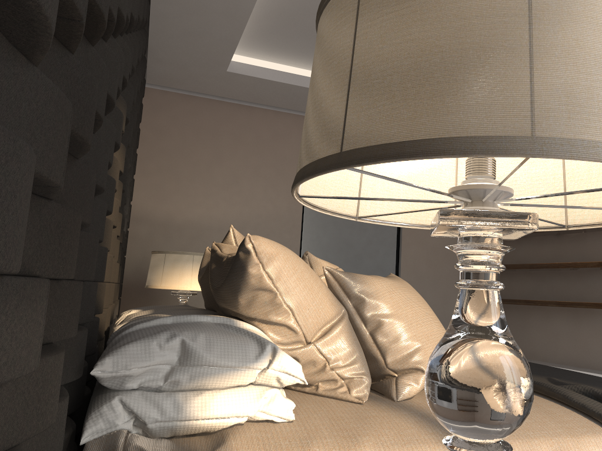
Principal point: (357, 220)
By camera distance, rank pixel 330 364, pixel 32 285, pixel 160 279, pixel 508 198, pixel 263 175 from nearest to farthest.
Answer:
pixel 32 285, pixel 508 198, pixel 330 364, pixel 160 279, pixel 263 175

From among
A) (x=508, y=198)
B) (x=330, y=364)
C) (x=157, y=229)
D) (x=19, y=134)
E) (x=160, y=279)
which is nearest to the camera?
(x=19, y=134)

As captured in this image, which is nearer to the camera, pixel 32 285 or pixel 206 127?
pixel 32 285

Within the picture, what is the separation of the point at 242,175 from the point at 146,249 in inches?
38.7

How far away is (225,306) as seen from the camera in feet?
4.85

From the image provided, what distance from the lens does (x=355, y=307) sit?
1582 mm

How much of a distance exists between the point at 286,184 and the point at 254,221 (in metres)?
0.44

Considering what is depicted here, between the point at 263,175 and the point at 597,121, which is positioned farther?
the point at 263,175

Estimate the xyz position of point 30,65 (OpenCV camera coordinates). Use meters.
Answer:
(-0.30, -0.14, 0.48)

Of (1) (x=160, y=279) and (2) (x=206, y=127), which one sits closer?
(1) (x=160, y=279)

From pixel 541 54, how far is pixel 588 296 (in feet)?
14.6

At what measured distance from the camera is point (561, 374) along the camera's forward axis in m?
2.02

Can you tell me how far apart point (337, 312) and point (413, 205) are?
0.74m

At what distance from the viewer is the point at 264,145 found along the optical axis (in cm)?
455

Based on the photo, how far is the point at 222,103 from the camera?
14.6 feet

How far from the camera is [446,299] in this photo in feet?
16.6

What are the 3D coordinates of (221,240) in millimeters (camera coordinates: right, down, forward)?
(-1138, 168, 4310)

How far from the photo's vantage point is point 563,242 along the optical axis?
15.4ft

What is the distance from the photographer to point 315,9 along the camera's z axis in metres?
3.28

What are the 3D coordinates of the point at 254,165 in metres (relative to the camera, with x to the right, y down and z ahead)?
(-0.90, -0.48, 4.49)

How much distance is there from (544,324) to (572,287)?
46 cm

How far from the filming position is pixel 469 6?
1.48 feet

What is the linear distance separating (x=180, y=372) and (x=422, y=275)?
4.00 metres
